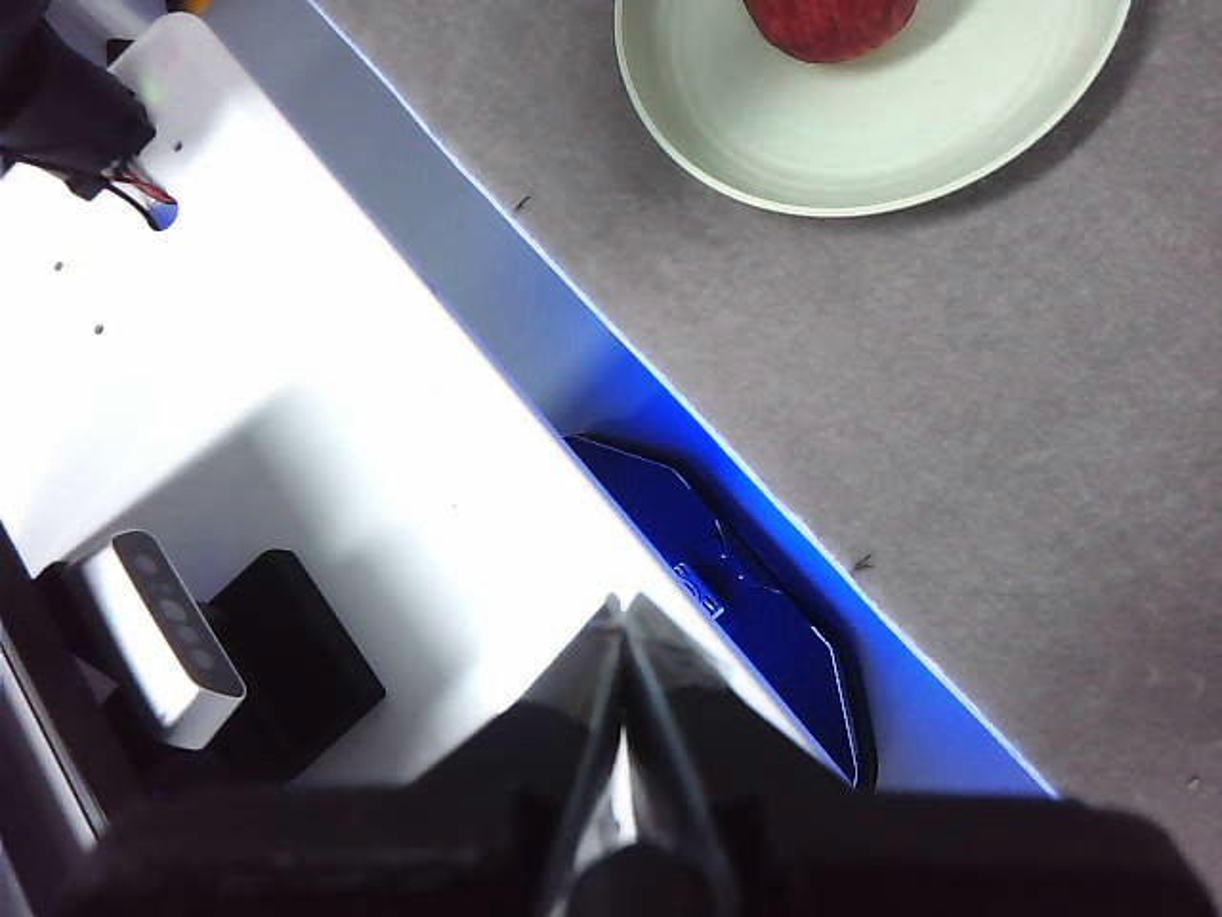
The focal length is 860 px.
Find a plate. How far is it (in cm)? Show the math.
Location: (898, 134)
Edges: (634, 109), (1070, 109)
Span in pixels = 1070 - 634 = 436 px
Actual span: about 16.8 cm
Distance from the camera = focal length * actual span / span in pixels = 860 * 16.8 / 436 = 33.1 cm
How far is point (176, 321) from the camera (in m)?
0.430
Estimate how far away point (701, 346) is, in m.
0.359
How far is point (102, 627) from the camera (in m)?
0.267
